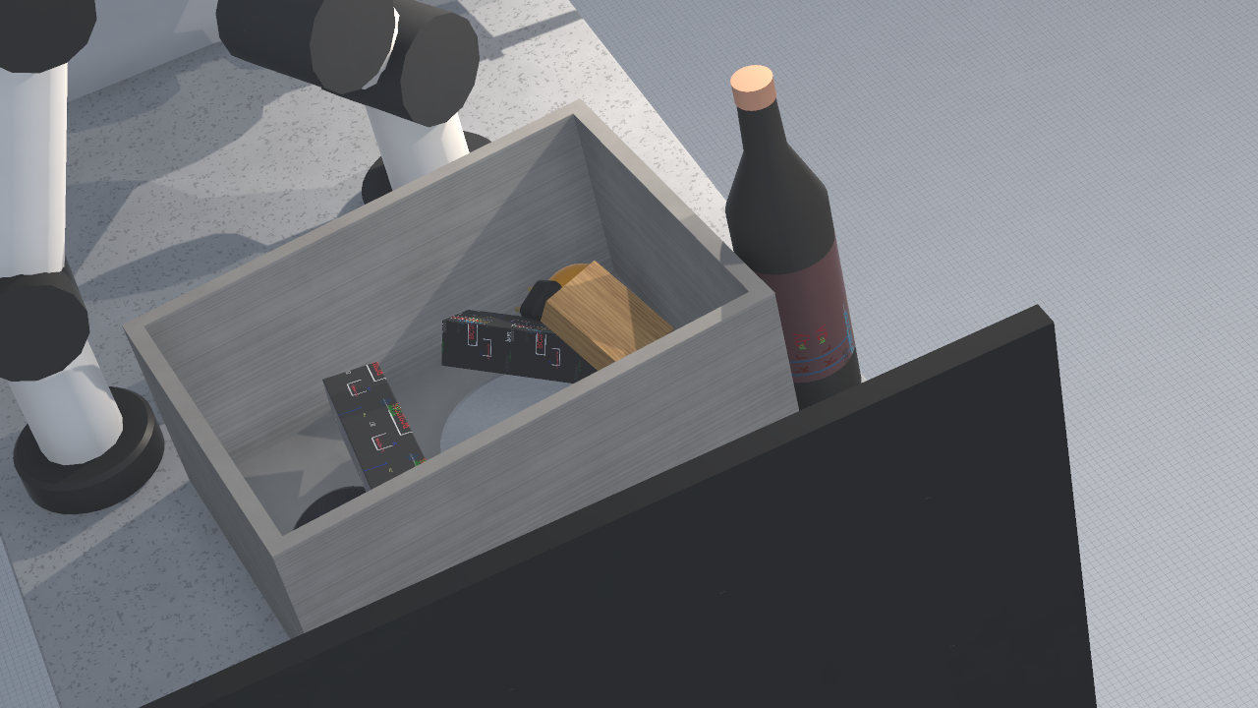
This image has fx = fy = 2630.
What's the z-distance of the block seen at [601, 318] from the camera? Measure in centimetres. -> 194 cm
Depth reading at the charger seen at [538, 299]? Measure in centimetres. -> 203 cm
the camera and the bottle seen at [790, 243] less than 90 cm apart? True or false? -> False
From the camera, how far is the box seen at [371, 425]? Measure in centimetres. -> 193 cm
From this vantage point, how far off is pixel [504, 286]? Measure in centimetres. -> 213 cm
